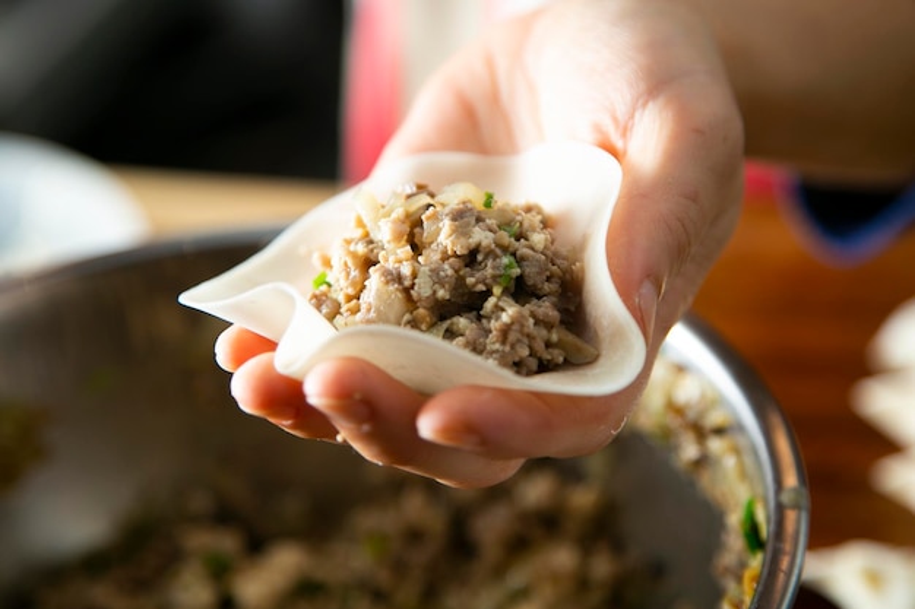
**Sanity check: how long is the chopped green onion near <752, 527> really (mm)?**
12 mm

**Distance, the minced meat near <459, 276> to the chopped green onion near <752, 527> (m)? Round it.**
0.09 m

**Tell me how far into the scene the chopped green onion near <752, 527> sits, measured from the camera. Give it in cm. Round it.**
31 cm

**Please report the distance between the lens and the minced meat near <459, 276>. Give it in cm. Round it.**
29 cm

